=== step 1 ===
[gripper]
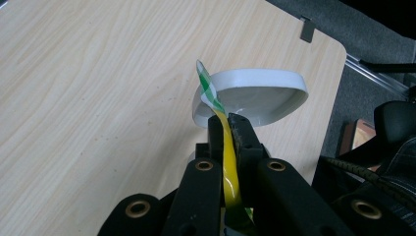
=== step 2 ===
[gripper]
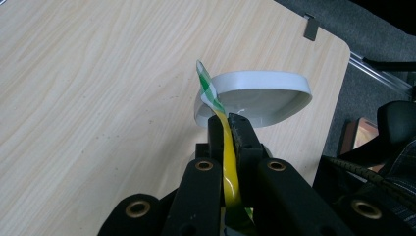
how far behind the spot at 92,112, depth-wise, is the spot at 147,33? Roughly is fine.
Roughly 2 inches
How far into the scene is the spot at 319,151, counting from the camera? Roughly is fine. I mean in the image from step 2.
Roughly 12 inches
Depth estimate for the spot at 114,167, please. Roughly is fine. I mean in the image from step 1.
Roughly 10 inches
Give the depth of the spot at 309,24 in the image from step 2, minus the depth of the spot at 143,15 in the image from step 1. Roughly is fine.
2 inches
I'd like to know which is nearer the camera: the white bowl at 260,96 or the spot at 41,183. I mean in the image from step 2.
The white bowl at 260,96
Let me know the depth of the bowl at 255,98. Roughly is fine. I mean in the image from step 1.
Roughly 6 inches
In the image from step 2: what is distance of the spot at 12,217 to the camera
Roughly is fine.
Roughly 9 inches
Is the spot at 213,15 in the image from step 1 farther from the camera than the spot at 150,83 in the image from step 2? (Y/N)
Y
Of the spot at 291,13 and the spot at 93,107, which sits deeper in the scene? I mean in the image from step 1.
The spot at 291,13
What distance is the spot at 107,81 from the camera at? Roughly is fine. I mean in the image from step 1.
Roughly 11 inches
